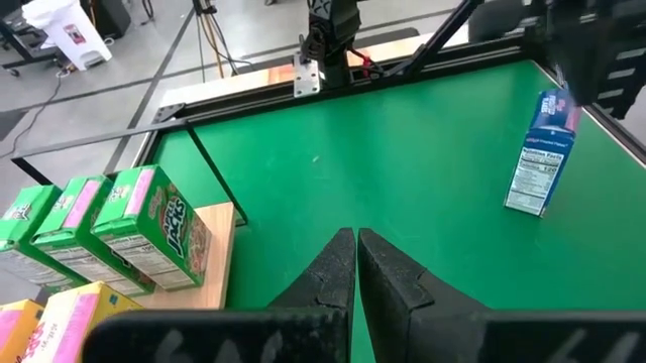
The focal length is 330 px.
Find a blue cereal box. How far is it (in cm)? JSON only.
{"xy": [548, 144], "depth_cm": 31.3}
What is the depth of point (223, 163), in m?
0.556
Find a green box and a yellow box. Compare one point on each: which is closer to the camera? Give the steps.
Green box: pixel (148, 225), depth ~ 28.7 cm
Yellow box: pixel (79, 307), depth ~ 21.8 cm
Compare the depths: 21.8 < 28.7
Closer to the camera: yellow box
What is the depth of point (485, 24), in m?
0.277
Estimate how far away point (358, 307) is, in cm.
34.9
